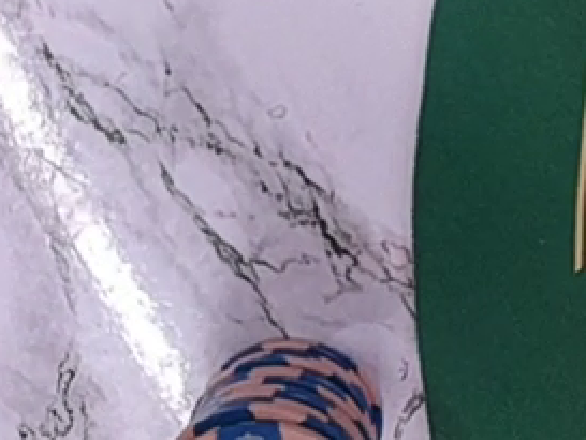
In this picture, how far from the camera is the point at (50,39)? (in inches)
The point at (50,39) appears at a camera distance of 6.3 inches.
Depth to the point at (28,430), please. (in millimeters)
In this image, the depth of the point at (28,430) is roughly 172 millimeters.
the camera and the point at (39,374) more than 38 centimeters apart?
No
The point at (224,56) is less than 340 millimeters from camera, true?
Yes
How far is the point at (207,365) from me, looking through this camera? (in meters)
From the lens, the point at (207,365) is about 0.167 meters away.
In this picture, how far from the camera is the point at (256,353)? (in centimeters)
The range from the camera to the point at (256,353) is 15.6 centimeters.
